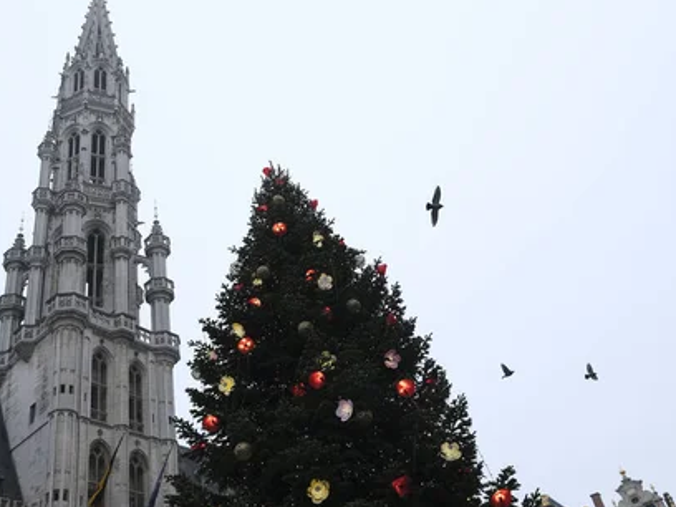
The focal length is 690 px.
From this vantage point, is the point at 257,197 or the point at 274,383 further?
the point at 257,197

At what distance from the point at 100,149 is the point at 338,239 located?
134 feet

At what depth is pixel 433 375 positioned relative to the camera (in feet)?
47.2

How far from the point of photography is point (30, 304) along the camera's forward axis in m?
42.9

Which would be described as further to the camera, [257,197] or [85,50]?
[85,50]

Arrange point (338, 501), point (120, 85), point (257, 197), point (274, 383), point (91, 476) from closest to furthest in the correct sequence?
point (338, 501) → point (274, 383) → point (257, 197) → point (91, 476) → point (120, 85)

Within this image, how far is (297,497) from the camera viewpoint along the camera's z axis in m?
12.0

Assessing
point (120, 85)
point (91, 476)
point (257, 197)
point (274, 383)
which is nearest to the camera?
point (274, 383)

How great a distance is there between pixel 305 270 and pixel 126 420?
26602 mm

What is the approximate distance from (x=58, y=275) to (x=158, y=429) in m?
11.2

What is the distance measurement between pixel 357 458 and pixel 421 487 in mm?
1304

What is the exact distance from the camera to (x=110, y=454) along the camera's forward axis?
119ft

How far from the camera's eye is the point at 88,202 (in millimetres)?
48060

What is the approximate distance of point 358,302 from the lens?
14.4m

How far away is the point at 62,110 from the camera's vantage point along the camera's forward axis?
55.1 metres

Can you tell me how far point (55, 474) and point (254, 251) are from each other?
22.5 metres

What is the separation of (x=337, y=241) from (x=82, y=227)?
109 feet

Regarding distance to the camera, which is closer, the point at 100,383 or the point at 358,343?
the point at 358,343

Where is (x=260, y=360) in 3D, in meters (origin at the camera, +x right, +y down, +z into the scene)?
(-1.61, 2.26, 14.72)

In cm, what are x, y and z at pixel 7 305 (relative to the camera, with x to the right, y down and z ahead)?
(-2047, 327, 4459)

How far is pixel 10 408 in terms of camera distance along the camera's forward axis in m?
39.8

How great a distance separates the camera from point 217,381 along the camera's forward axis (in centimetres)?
1478

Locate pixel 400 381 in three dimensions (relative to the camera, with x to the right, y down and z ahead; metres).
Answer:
(1.19, 2.46, 13.16)
